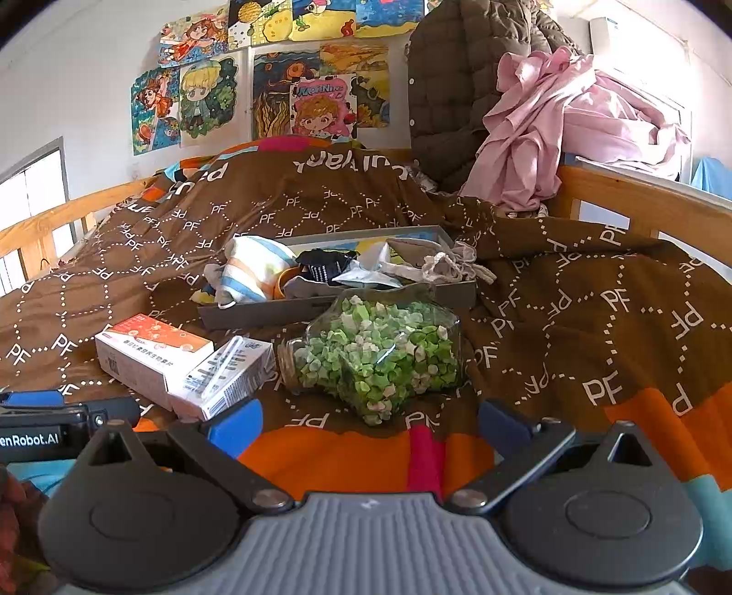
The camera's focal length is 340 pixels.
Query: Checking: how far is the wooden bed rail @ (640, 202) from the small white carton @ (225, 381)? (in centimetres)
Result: 54.4 cm
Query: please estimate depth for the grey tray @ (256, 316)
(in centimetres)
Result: 39.5 cm
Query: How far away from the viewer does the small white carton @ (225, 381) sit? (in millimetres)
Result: 284 mm
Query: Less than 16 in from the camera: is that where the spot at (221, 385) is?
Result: yes
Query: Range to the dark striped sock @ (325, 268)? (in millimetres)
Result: 391 mm
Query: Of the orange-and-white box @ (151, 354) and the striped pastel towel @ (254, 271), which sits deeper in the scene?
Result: the striped pastel towel
